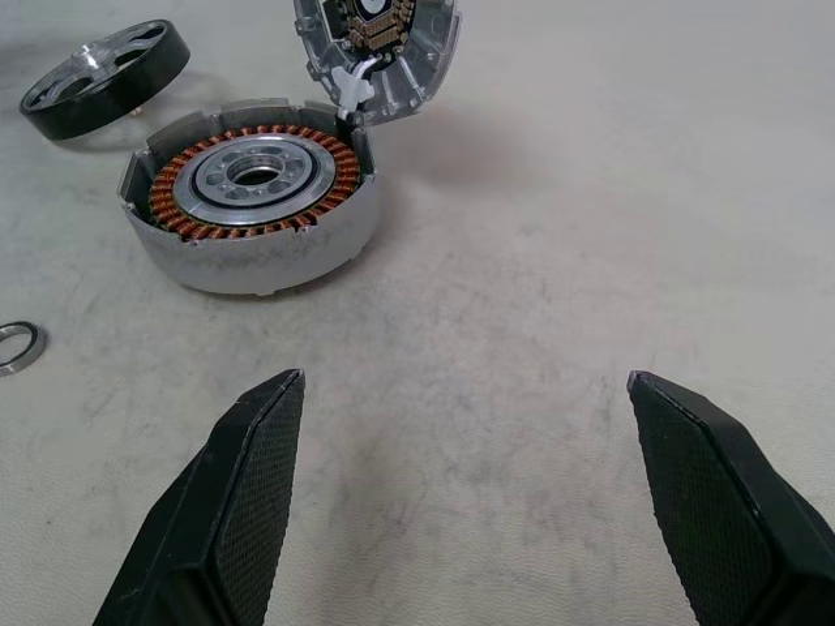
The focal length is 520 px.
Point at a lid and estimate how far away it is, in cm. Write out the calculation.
Position in the image: (381, 52)
Edge pixels: (308, 62), (449, 62)
Apparent size = 449 - 308 = 141 px
Physical size ~ 5.5 cm
Distance from the camera = focal length * physical size / apparent size = 520 * 5.5 / 141 = 20.3 cm
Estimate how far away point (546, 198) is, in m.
0.214
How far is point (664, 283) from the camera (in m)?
0.181
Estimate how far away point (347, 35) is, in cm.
19.3
